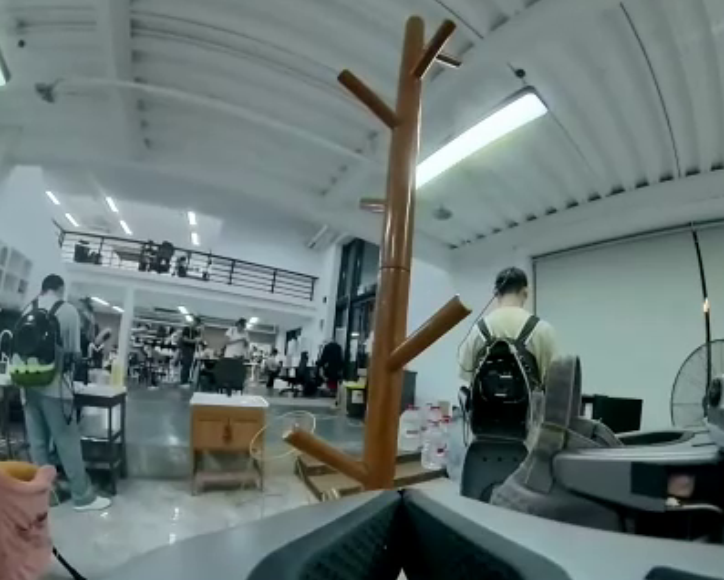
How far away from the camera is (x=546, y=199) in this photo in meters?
2.757

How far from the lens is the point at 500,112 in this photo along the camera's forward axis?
4.866 feet

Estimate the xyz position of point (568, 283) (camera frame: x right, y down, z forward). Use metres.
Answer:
(2.448, -0.190, 2.815)

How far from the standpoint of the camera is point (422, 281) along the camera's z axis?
485.1 cm

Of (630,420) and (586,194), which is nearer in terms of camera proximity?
(630,420)

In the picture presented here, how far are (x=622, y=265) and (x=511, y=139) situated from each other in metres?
1.841

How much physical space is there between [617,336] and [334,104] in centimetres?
349.2

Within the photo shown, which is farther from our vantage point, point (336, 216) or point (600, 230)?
point (336, 216)

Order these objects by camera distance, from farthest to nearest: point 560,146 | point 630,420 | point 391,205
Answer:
point 560,146, point 630,420, point 391,205

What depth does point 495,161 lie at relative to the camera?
2.435 meters

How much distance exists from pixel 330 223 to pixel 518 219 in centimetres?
237.8

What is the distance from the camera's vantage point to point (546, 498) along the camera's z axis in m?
0.117

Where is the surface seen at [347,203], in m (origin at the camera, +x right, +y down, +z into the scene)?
(-0.190, -1.083, 3.509)

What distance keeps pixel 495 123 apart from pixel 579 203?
1.952 metres

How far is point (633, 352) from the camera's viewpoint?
2007 millimetres

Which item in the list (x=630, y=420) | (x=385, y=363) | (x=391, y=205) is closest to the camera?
(x=385, y=363)

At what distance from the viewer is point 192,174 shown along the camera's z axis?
2.760 meters

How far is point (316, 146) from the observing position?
103.36 inches

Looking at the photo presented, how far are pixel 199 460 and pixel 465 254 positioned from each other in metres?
4.309

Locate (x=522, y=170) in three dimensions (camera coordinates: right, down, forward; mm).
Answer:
(1523, -1259, 2454)

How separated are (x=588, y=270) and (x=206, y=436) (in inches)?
170.44

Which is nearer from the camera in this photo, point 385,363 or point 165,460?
point 385,363

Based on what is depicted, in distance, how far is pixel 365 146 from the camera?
2546 mm
